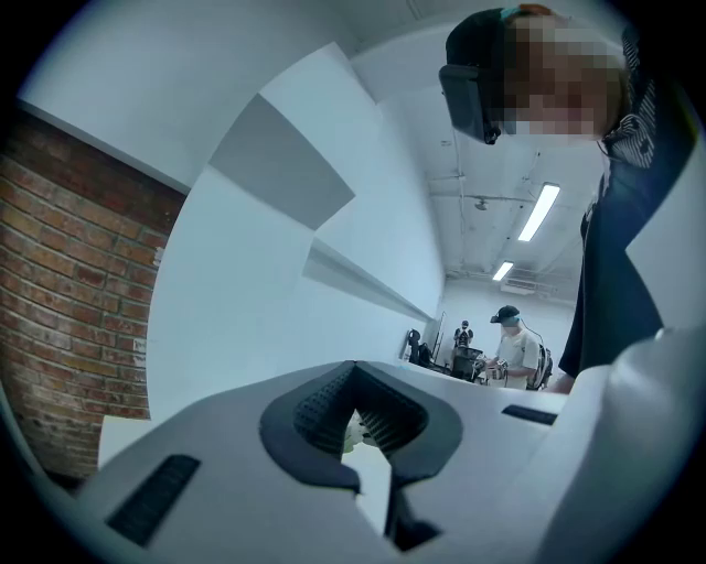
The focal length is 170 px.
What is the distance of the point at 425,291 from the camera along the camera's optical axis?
94.09 inches

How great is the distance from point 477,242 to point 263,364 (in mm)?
3996

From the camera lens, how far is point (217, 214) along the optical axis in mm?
326

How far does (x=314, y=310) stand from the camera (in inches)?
34.60

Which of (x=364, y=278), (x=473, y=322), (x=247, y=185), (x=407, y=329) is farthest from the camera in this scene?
(x=473, y=322)

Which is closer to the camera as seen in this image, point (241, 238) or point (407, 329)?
point (241, 238)

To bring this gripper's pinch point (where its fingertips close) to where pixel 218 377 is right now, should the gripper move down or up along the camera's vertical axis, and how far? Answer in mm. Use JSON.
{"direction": "down", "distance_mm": 221}

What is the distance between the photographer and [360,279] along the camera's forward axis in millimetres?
1172

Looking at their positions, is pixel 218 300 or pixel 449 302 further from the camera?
pixel 449 302

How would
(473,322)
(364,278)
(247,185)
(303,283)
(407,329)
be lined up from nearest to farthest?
(247,185) < (303,283) < (364,278) < (407,329) < (473,322)

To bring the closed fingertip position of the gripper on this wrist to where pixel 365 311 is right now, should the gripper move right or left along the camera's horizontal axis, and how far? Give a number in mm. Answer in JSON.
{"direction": "right", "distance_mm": 100}

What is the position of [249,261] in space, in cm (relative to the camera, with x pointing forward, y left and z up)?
(41.6, 28.0, 5.6)

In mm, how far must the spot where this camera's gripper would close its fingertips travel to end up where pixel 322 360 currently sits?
995

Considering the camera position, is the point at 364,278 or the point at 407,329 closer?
the point at 364,278

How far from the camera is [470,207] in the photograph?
2.189m

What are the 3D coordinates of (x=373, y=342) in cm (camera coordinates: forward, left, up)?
(153.4, -20.2, -57.5)

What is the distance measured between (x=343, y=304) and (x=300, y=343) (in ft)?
1.216

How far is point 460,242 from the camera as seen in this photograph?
3028 millimetres

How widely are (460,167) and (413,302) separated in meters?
1.661

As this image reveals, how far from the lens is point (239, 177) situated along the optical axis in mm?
334

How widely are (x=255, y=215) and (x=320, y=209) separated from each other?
200mm

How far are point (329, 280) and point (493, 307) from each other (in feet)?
16.803

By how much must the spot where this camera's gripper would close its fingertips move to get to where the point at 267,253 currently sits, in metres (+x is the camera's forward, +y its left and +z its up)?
(0.344, 0.254, 0.135)

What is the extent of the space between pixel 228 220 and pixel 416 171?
183.9 cm

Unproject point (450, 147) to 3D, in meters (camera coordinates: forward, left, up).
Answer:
(1.307, -1.025, 1.409)

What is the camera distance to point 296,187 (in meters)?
0.418

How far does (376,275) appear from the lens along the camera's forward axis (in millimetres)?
1062
